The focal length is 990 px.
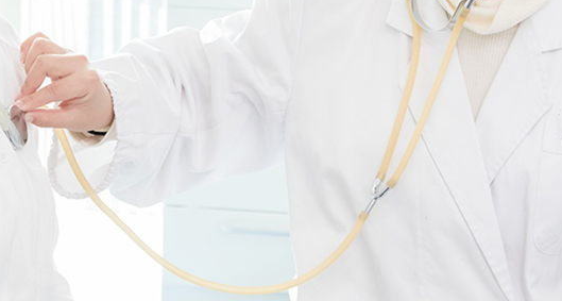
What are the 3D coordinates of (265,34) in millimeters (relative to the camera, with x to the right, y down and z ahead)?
(-21, -153, 1302)

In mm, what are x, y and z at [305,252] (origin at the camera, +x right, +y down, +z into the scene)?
(31, 130, 1257)

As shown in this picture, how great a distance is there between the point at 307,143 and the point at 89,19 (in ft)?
6.75

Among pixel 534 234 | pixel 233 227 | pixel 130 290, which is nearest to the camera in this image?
pixel 534 234

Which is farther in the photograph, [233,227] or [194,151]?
[233,227]

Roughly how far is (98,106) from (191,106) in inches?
6.0

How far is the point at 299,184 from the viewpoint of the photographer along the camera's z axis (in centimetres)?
128

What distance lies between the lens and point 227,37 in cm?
133

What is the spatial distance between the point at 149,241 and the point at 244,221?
0.87 meters

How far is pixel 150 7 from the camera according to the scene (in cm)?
313

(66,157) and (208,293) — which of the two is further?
(208,293)

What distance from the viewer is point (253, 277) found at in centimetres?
240

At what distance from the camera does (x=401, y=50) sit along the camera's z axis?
124 centimetres

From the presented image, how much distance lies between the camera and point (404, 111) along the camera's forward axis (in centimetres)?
118

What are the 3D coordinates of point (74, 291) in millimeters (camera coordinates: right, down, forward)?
(-578, 396, 2781)

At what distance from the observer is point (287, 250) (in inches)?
93.5

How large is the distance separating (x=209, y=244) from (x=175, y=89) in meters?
1.14

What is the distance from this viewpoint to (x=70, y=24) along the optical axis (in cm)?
317

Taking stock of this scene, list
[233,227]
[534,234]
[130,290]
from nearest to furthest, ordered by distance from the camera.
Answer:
[534,234], [233,227], [130,290]

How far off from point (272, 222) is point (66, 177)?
3.73ft

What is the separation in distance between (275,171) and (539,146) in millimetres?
1222

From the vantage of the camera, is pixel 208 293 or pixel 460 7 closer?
pixel 460 7

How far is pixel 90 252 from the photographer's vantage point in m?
3.03
